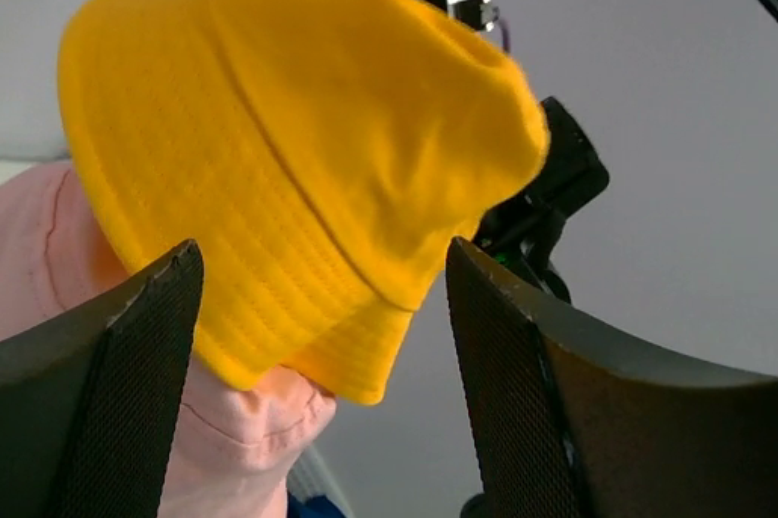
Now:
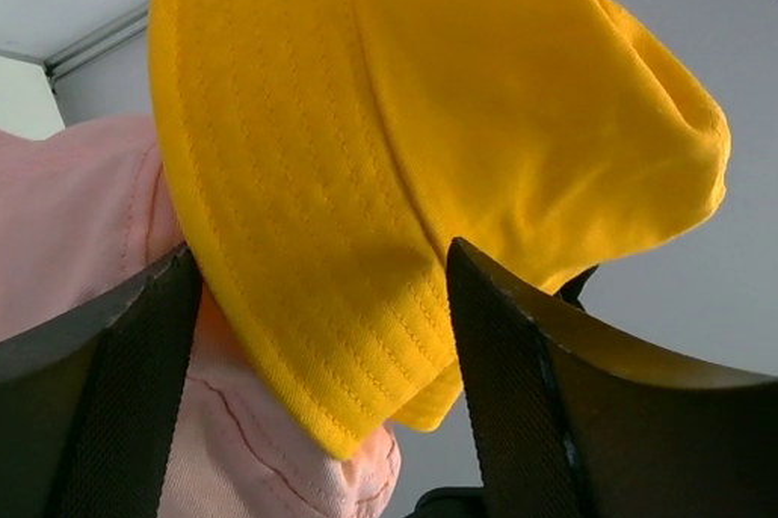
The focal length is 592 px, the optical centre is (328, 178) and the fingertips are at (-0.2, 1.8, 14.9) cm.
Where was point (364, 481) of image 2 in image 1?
[273, 414]
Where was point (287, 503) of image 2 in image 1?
[194, 427]
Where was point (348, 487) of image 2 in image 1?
[250, 413]
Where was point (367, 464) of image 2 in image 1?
[276, 401]
